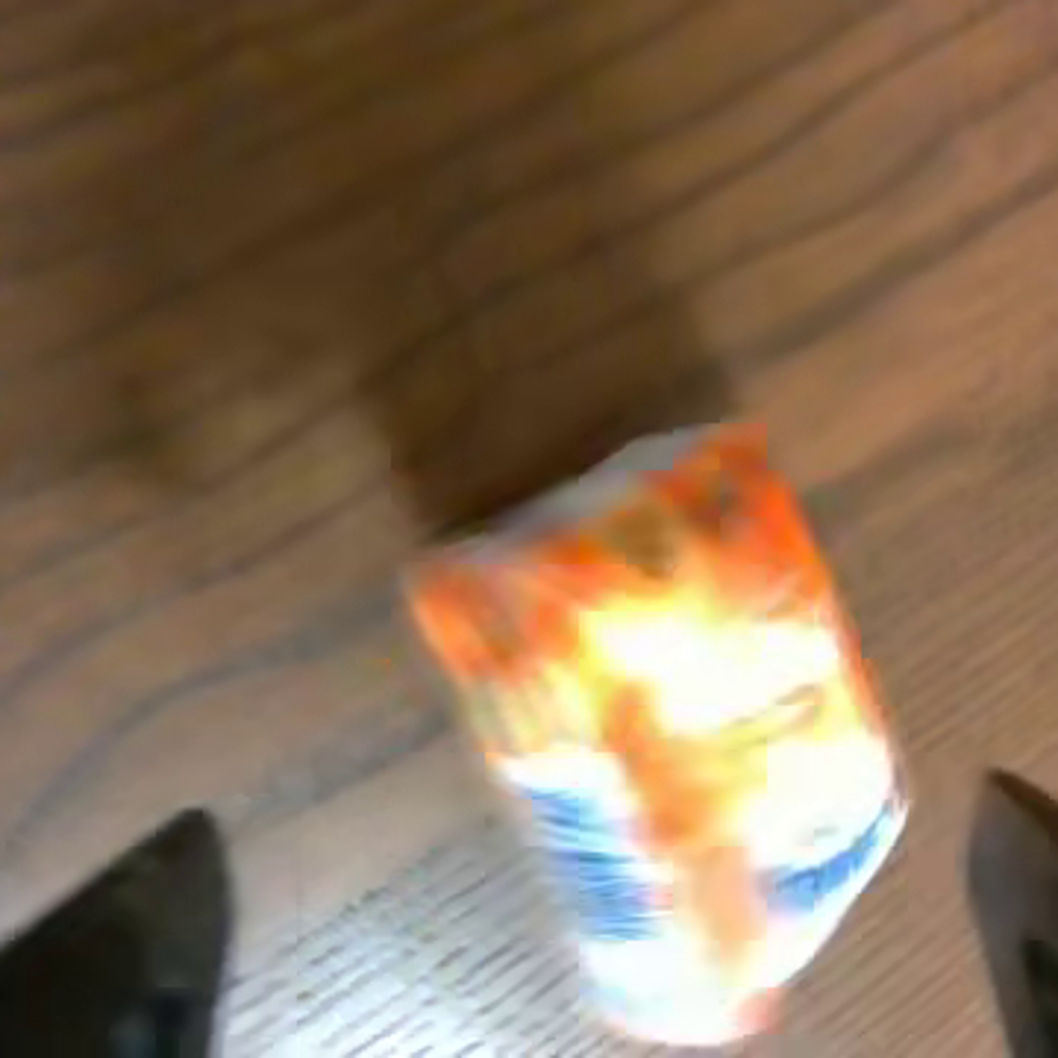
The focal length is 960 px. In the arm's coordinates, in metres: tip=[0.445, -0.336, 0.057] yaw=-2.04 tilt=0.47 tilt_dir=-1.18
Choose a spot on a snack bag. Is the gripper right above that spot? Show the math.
Snack bag: at (633, 621)
Spot straight below the gripper: (447, 707)
Gap right in the picture ≈ 0.018 m
Gap up in the picture ≈ 0.020 m
Picture right, in the arm's axes = (cos(yaw), sin(yaw)) = (cos(-2.04), sin(-2.04)) = (-0.452, -0.892)
Picture up, in the arm's axes = (-sin(yaw), cos(yaw)) = (0.892, -0.452)
Move = gap right · picture right + gap up · picture up = 0.018 · (-0.452, -0.892) + 0.020 · (0.892, -0.452) = (0.010, -0.025) m
Target = tip + move = (0.445, -0.336) + (0.010, -0.025) = (0.455, -0.361) m
Distance to move = √(0.010² + (-0.025)²) = 0.027 m
Lined up (within 0.02 m)? 0.027 ≥ 0.02, so no
